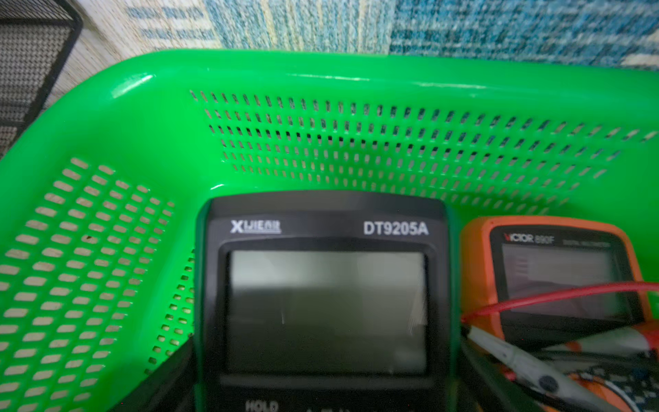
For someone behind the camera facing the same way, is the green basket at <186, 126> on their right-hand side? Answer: no
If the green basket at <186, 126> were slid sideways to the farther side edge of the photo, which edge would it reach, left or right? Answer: right
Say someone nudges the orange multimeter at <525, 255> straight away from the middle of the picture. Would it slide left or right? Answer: right
